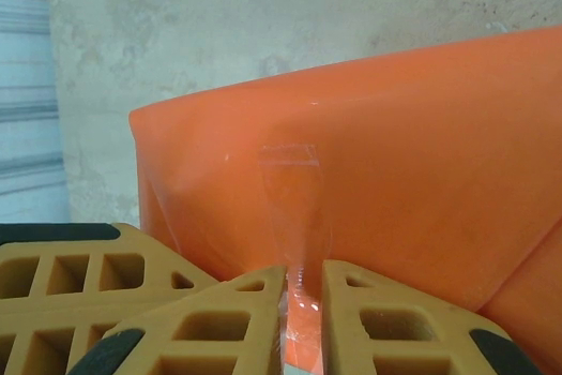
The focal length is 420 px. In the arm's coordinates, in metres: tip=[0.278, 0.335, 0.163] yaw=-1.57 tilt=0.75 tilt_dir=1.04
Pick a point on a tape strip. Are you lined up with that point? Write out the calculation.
Tape strip: at (289, 186)
Where the gripper would land if it went straight down: (310, 281)
Error right in the image: about -0.004 m
Error up in the image: about 0.021 m
Image right, in the arm's axes = (cos(yaw), sin(yaw)) = (cos(-1.57), sin(-1.57)) = (0.001, -1.000)
Image up, in the arm's axes = (-sin(yaw), cos(yaw)) = (1.000, 0.001)
Move = error right * image right + error up * image up = -0.004 * (0.001, -1.000) + 0.021 * (1.000, 0.001) = (0.021, 0.004) m
New position = tip + move = (0.278, 0.335) + (0.021, 0.004) = (0.299, 0.339) m
Length of the move = sqrt(0.021^2 + 0.004^2) = 0.021 m
Lined up (within 0.02 m)? 0.021 >= 0.02, so no
